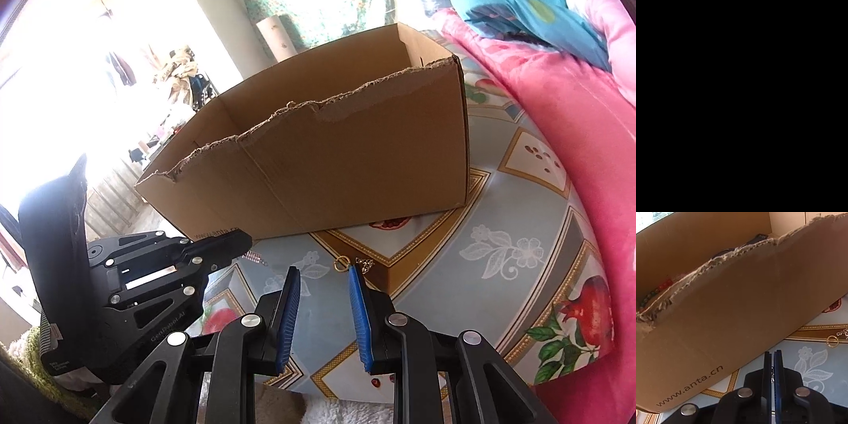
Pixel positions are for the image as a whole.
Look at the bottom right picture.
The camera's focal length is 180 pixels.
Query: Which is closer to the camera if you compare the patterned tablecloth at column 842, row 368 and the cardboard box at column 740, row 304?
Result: The cardboard box.
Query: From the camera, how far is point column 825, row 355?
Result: 6 inches.
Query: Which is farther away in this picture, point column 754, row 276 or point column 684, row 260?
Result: Point column 684, row 260.
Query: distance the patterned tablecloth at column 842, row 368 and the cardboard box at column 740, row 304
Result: 4 inches.
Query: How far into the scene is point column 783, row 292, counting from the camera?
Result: 5 inches.
